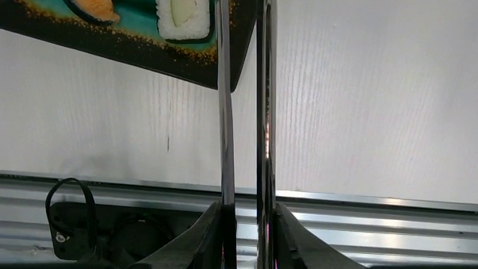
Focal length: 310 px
To reach the food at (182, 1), which way would the tray at (34, 9) need to slide across the image, right or left?
Answer: right
do the fingertips undershoot the tray at (34, 9) when the gripper goes 30cm forward? Write 1 for yes and 0 for no.
Answer: 0
